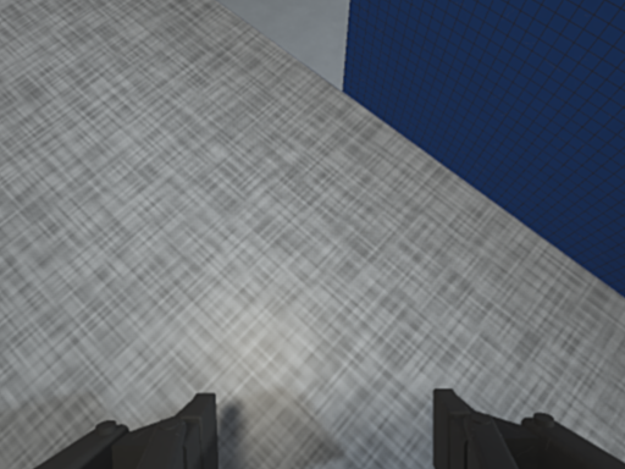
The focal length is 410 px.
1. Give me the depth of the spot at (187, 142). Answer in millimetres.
183 mm
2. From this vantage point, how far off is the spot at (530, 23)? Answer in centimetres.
42.1 cm
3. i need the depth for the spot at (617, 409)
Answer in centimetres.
14.0 cm
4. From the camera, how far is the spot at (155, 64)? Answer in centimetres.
20.0 cm
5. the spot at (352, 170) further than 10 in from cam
nope
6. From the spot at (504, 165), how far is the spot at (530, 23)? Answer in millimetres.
206 mm
